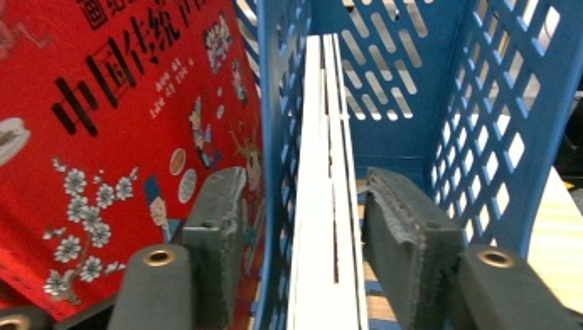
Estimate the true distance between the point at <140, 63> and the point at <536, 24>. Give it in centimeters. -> around 12.9cm
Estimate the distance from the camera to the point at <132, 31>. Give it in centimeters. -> around 11.8cm
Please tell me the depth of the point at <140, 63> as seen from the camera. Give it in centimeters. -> around 12.2cm
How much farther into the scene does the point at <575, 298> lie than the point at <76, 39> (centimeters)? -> around 11.6cm
